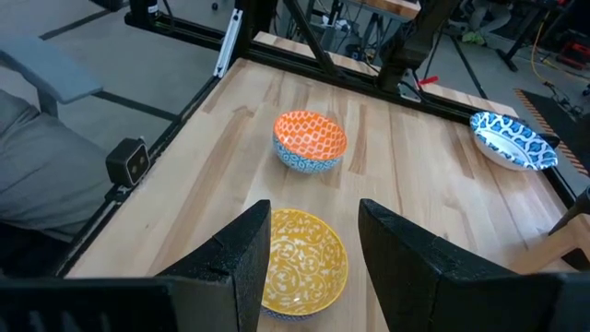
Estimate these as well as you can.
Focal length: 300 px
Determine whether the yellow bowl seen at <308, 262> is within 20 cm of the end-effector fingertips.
No

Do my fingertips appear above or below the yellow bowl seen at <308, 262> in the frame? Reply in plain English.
In the frame, the fingertips are above the yellow bowl seen at <308, 262>.

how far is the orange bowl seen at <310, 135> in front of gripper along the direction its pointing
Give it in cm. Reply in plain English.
Looking down the gripper's axis, the fingertips are behind the orange bowl seen at <310, 135> by 42.0 cm.

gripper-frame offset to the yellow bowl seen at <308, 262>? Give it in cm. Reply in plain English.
The fingertips will meet the yellow bowl seen at <308, 262> after a gripper-frame move of 0.7 cm right, 18.3 cm down and 20.6 cm forward.

